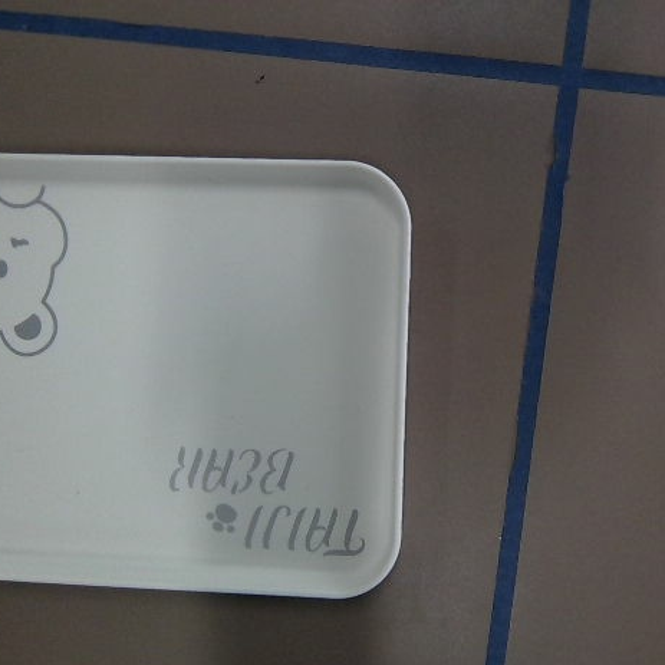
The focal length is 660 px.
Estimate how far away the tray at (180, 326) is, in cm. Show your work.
Actual size ~ 22.4 cm
Edge pixels: (174, 587), (184, 158)
Size in the image = sqrt((184 - 174)**2 + (587 - 158)**2) = 429 px
Distance from the camera = focal length * actual size / size in the image = 660 * 22.4 / 429 = 34.5 cm
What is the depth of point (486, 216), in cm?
34.2
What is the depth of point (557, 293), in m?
0.342
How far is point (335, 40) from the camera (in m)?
0.344
